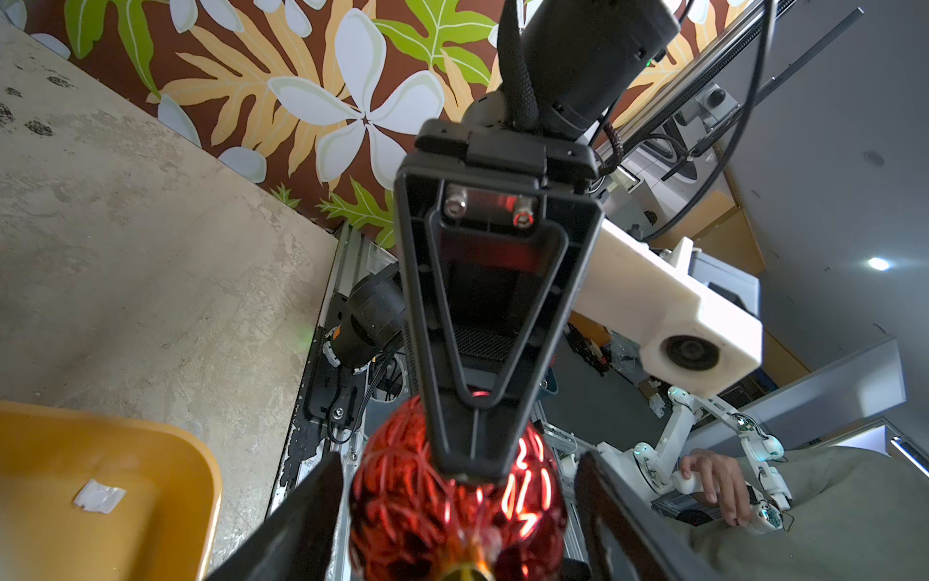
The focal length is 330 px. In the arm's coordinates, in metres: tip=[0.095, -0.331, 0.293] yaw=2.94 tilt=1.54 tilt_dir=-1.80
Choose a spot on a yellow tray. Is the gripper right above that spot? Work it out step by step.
Yellow tray: pixel (137, 463)
Going straight down, the gripper lands at: (463, 471)
Gap right in the picture ≈ -0.085 m
Gap up in the picture ≈ 0.087 m
Picture right, in the arm's axes = (cos(yaw), sin(yaw)) = (cos(2.94), sin(2.94)) = (-0.980, 0.200)
Picture up, in the arm's axes = (-sin(yaw), cos(yaw)) = (-0.200, -0.980)
Move = gap right × picture right + gap up × picture up = -0.085 × (-0.980, 0.200) + 0.087 × (-0.200, -0.980) = (0.066, -0.102) m
Target = tip + move = (0.095, -0.331) + (0.066, -0.102) = (0.161, -0.433) m
Length of the move = √(0.066² + (-0.102)²) = 0.121 m
Lined up (within 0.02 m)? 0.121 ≥ 0.02, so no
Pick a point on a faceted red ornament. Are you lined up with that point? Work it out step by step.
Faceted red ornament: pixel (433, 527)
Going straight down, the gripper lands at: (463, 471)
Gap right in the picture ≈ -0.017 m
Gap up in the picture ≈ -0.023 m
Picture right, in the arm's axes = (cos(yaw), sin(yaw)) = (cos(2.94), sin(2.94)) = (-0.980, 0.200)
Picture up, in the arm's axes = (-sin(yaw), cos(yaw)) = (-0.200, -0.980)
Move = gap right × picture right + gap up × picture up = -0.017 × (-0.980, 0.200) + (-0.023) × (-0.200, -0.980) = (0.021, 0.019) m
Target = tip + move = (0.095, -0.331) + (0.021, 0.019) = (0.116, -0.312) m
Length of the move = √(0.021² + 0.019²) = 0.028 m
Lined up (within 0.02 m)? 0.028 ≥ 0.02, so no
